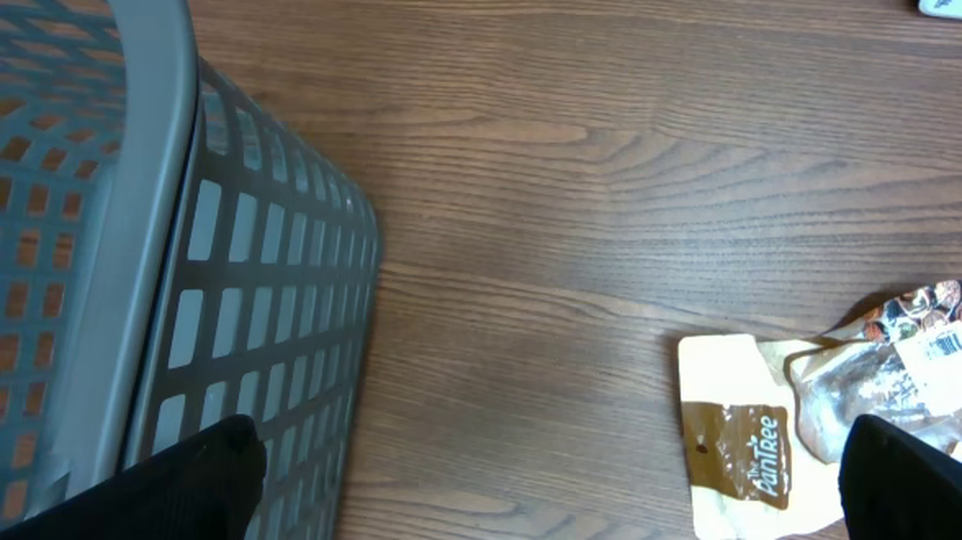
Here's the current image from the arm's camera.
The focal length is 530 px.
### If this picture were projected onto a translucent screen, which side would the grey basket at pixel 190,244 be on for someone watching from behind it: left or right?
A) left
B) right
B) right

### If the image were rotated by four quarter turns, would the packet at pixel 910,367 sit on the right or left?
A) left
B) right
B) right

